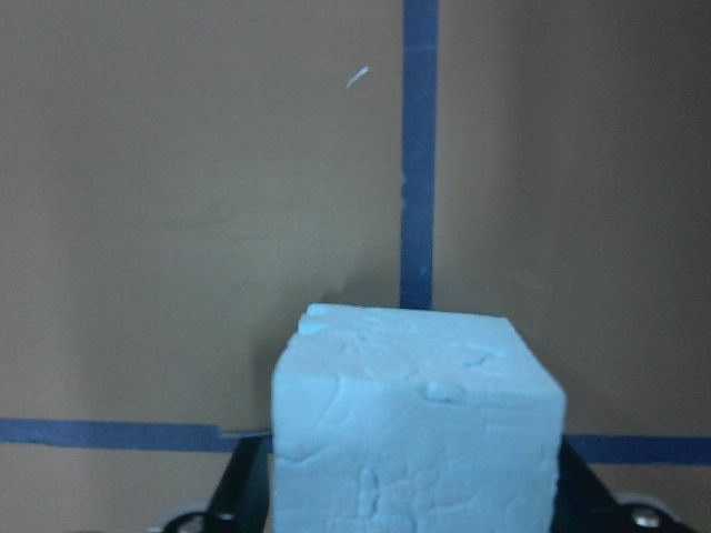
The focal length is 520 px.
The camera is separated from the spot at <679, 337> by 6.2 in.
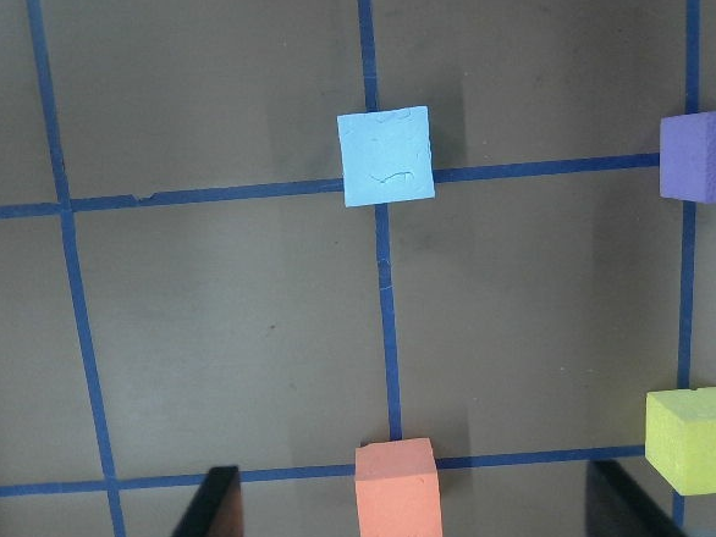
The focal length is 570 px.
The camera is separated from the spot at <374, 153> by 14.6 in.
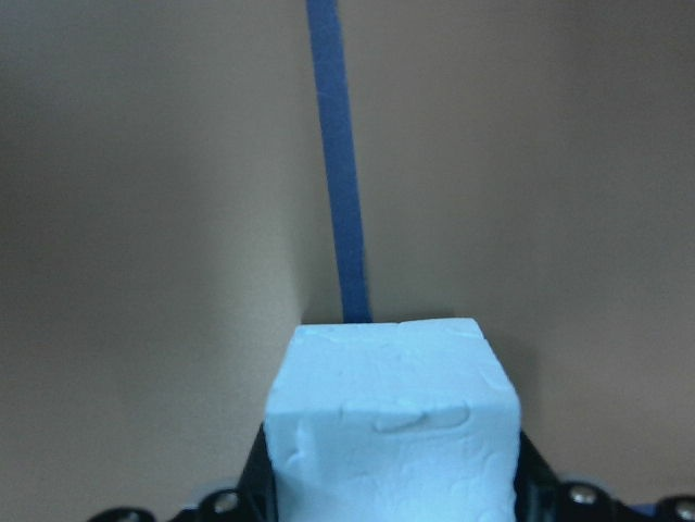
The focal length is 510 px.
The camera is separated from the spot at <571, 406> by 7.1 in.
